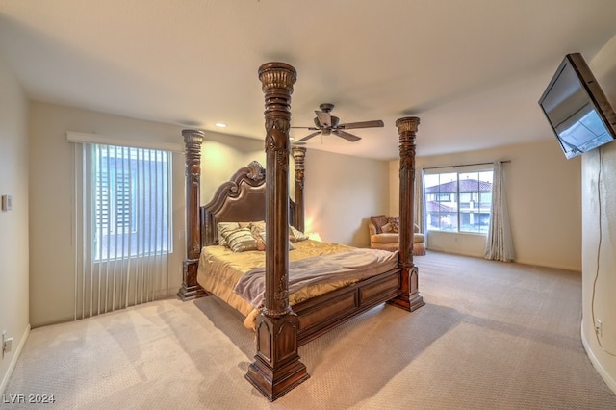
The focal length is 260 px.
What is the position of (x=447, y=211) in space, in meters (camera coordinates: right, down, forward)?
(3.46, 0.16, 6.46)

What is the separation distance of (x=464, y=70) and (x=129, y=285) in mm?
4232

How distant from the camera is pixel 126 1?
136 cm

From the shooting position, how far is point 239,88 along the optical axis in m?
2.40

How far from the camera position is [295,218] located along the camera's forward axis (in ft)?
16.1

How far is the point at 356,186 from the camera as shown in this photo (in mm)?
6387

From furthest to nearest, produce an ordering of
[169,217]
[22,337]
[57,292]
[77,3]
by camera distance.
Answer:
[169,217] → [57,292] → [22,337] → [77,3]

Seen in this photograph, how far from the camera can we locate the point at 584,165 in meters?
2.37

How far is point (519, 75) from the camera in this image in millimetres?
2178

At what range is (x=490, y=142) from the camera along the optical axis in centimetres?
494

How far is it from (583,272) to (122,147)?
16.5 ft

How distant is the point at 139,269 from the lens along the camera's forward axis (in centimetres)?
333

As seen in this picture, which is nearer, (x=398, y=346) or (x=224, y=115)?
(x=398, y=346)

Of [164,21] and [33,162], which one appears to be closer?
[164,21]

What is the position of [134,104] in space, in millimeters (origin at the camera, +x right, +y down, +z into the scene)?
(-1875, -1086, 2805)

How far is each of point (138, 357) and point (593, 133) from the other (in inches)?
149

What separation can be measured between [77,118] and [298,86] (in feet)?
8.46

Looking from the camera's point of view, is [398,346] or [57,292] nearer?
[398,346]

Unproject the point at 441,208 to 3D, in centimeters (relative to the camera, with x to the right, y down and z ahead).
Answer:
(337, 9, 656)

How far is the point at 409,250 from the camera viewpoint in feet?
10.7

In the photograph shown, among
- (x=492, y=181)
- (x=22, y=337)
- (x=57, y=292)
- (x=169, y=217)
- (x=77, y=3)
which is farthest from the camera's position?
(x=492, y=181)

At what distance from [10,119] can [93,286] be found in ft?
6.23

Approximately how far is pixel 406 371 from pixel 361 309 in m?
0.78
